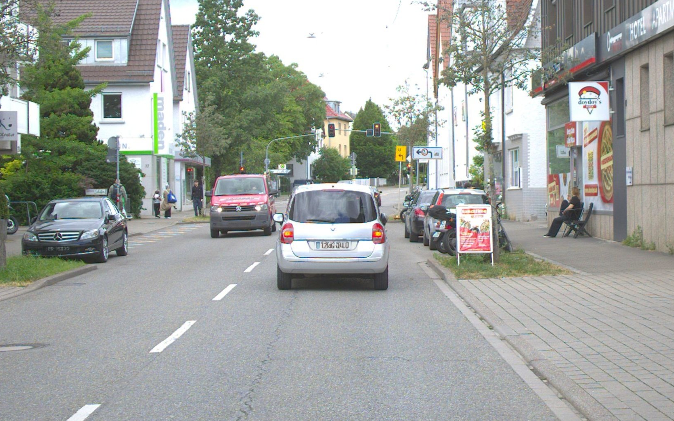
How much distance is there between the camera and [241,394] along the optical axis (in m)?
10.5

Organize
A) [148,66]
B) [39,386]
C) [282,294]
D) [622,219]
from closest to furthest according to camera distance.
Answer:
[39,386], [282,294], [622,219], [148,66]

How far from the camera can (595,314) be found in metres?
16.7

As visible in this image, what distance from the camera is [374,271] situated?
19.9 m

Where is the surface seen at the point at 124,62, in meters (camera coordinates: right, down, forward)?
(-10.70, -7.43, 71.03)

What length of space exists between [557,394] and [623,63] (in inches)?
897

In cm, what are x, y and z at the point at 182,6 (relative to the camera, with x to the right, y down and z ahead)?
(-843, -1104, 7662)

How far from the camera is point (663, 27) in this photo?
27085 mm

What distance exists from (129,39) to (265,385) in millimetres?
61452

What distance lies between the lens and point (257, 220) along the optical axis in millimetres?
43297

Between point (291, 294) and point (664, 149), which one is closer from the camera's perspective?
point (291, 294)

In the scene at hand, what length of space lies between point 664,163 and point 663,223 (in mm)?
1211

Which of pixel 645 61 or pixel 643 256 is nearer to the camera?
pixel 643 256

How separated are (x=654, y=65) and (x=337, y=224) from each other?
11554mm

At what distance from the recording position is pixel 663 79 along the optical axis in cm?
2807

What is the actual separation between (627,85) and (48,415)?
24.4 metres

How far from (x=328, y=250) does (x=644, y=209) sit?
1215 centimetres

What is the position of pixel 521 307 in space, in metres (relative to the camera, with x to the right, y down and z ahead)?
(2.36, 1.24, 17.94)

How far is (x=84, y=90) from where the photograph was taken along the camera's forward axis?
57.3 metres

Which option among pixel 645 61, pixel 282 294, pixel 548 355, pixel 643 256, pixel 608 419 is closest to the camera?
pixel 608 419

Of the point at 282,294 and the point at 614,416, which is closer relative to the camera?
the point at 614,416

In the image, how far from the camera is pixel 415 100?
58437 mm

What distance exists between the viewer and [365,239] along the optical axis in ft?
65.4
